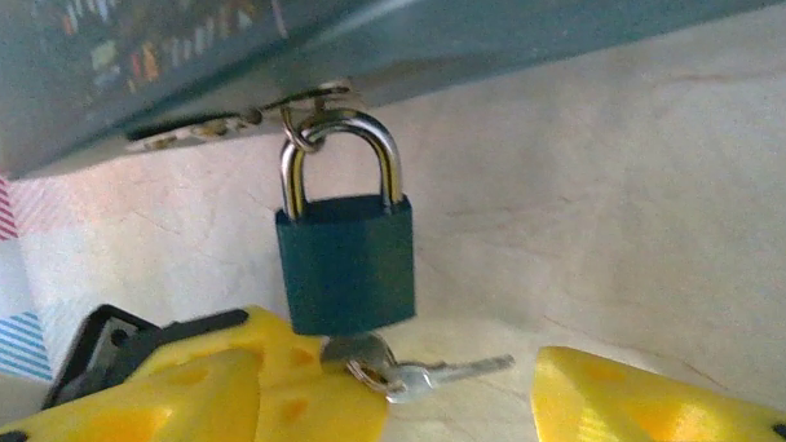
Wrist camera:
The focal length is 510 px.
> Along the approach axis only, how far from the fingertips to the padlock at (345, 260)?
0.6 cm.
> What about the spare key at (477, 366), within 8.1 cm of the jaw tips? Write 1 for yes and 0 for no.
1
> What's the planar correction from the current tool axis to the padlock at (345, 260)?
Left 0.9 cm; up 2.1 cm.
